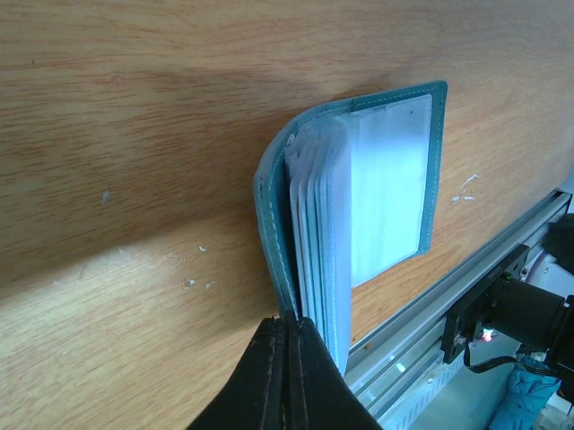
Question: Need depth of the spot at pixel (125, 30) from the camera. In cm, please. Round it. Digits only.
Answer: 9

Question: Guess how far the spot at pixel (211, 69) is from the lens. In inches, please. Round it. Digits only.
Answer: 4

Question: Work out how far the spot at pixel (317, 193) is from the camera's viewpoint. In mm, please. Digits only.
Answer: 91

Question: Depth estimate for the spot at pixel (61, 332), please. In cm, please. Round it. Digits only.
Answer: 11

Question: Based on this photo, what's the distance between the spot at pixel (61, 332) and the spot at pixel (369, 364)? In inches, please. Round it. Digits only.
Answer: 9

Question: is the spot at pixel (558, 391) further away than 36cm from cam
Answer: yes

